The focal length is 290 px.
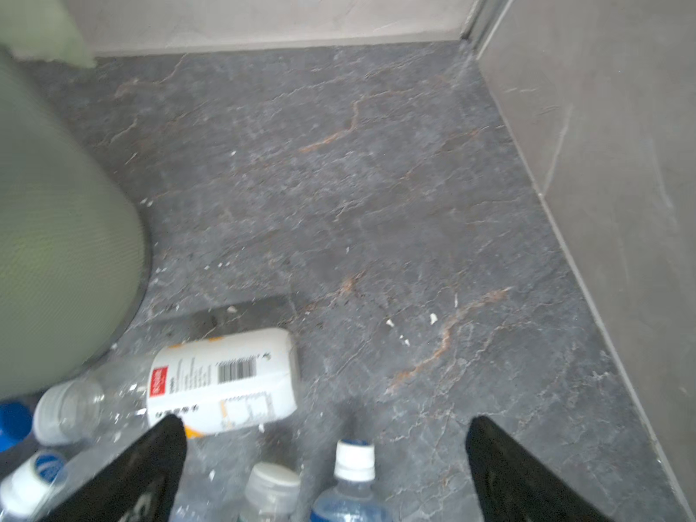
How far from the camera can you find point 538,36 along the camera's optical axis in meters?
0.425

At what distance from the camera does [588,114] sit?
1.255 feet

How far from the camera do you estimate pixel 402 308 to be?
314 millimetres

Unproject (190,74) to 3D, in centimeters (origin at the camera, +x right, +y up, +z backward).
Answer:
(-20.4, 22.6, -36.7)

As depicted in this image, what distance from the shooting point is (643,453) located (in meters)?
0.314

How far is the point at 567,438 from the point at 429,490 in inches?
5.95

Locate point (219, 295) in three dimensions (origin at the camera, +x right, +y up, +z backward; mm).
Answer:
(-131, -32, -287)

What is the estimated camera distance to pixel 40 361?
200 mm

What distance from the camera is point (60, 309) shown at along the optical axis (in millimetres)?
186

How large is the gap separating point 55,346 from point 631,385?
0.542 metres

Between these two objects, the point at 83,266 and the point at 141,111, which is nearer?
the point at 83,266

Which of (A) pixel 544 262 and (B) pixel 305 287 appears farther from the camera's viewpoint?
(A) pixel 544 262

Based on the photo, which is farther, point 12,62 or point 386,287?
point 386,287

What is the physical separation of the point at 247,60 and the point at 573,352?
51.8cm

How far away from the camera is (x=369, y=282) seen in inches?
12.51

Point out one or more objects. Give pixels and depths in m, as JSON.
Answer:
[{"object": "white-labelled bottle", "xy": [222, 383], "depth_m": 0.203}]

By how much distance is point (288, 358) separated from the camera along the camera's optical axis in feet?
0.722

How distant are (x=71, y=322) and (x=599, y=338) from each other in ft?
1.650
